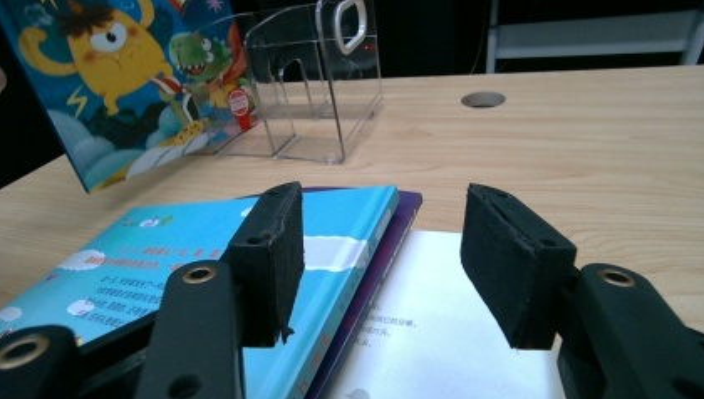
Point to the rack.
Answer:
(309, 81)

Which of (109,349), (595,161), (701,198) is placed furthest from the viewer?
(595,161)

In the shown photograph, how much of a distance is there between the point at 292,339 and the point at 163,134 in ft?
1.066

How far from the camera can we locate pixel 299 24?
15.05 inches

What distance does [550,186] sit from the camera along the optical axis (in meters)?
0.279

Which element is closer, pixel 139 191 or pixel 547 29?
pixel 139 191

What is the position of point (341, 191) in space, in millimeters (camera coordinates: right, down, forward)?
(-6, -4, 210)

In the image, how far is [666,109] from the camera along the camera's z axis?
0.341 meters

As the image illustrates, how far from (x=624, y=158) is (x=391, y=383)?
277 mm

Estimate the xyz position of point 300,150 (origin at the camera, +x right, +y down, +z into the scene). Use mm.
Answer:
(-55, -54, 395)

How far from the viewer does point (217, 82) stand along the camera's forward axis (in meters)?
0.428

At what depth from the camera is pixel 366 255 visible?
0.165 metres

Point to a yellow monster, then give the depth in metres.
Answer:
(124,74), 0.349 metres

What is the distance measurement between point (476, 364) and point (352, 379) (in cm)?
4.9

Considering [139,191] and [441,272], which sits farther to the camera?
[139,191]

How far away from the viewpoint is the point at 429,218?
0.273m

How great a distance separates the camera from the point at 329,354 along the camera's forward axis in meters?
0.141

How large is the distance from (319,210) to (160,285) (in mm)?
100

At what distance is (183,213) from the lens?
27.7 centimetres
